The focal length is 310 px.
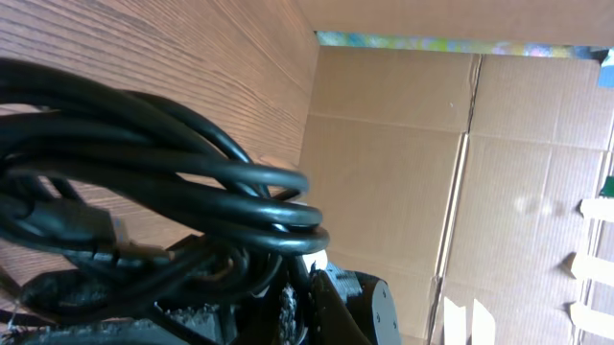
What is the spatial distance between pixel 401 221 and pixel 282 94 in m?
0.457

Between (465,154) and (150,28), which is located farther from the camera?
(465,154)

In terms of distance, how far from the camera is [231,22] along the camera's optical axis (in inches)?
20.27

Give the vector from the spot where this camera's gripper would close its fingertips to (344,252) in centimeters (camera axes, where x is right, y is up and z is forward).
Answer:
(10.5, -19.2, 78.6)

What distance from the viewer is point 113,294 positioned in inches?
4.46

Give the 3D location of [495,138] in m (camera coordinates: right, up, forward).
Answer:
(0.473, 0.087, 0.781)

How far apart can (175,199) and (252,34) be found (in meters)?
0.570

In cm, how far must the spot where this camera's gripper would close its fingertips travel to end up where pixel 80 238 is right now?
7.6

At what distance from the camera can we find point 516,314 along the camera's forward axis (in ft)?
2.458

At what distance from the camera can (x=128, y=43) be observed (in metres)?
0.344

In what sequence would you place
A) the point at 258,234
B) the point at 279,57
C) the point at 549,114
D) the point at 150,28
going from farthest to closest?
the point at 549,114
the point at 279,57
the point at 150,28
the point at 258,234

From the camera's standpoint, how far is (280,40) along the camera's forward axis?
0.689 m

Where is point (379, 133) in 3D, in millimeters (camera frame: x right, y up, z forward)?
(199, 109, 870)

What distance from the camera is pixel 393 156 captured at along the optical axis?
0.855 metres

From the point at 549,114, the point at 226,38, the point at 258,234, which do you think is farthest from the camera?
the point at 549,114

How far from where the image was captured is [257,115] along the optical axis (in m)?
0.646

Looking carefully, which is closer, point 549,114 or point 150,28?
point 150,28

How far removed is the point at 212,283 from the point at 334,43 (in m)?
0.917

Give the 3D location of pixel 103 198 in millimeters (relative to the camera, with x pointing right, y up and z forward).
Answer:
(-230, -29, 347)

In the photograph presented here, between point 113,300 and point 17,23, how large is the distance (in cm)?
27.2

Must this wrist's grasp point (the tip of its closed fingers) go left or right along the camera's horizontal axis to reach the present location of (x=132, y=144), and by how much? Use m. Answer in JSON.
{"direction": "left", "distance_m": 0.045}

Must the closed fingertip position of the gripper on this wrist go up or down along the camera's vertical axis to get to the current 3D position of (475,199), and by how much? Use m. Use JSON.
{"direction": "down", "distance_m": 0.035}

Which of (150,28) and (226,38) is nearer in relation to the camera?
(150,28)

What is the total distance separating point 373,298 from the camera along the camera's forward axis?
0.211 metres

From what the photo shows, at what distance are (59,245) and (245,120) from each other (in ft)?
1.712

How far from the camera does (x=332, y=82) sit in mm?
922

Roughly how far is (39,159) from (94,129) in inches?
0.74
